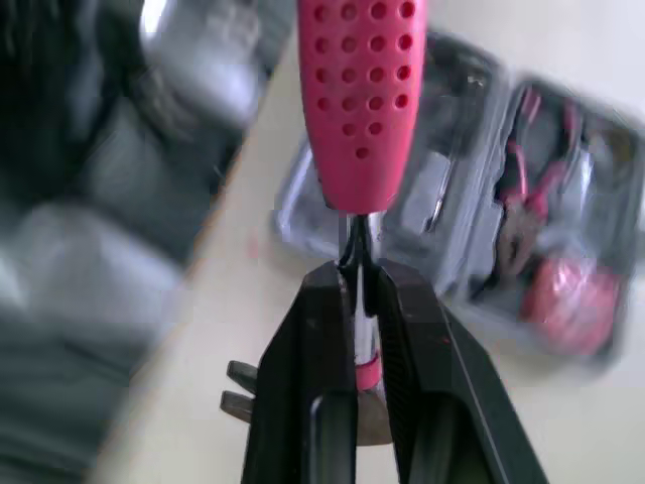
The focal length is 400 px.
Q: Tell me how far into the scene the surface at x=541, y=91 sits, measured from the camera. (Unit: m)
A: About 0.272 m.
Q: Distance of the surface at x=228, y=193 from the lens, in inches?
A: The depth is 10.1 in.
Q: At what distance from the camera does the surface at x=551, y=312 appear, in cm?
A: About 24.2 cm from the camera.
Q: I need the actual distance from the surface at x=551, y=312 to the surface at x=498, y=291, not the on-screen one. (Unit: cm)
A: Best guess: 3.5 cm.
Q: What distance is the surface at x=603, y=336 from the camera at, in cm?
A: Depth: 25.0 cm.
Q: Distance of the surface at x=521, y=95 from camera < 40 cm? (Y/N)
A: Y
